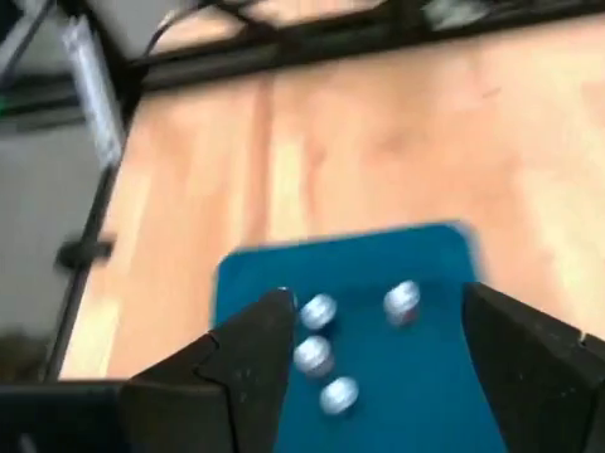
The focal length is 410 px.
The distance between the lens and pixel <178, 261> is 40.7cm.
Of pixel <246, 370> and pixel <148, 137>, the lower depth value goes to pixel <246, 370>.
From the lens, pixel <68, 176> is about 51.6cm away.
The picture puts pixel <159, 282> at a depth of 39.9cm.
From the camera's viewpoint, the farther of pixel <492, 274> and pixel <311, 29> is pixel <311, 29>.
Pixel <311, 29> and pixel <68, 176> are 35.6cm apart.
